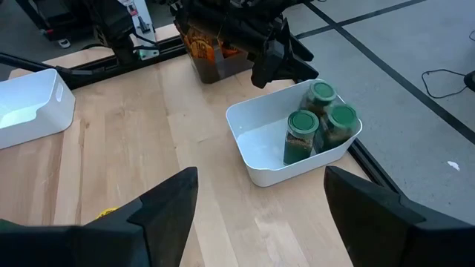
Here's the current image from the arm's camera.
* **nearest fingertip candidate the green-lidded jar at 302,122 vs the white tray at 256,117:** The green-lidded jar
* **forward gap from the fingertips along the approach axis to the lid at 342,113:** 0.246 m
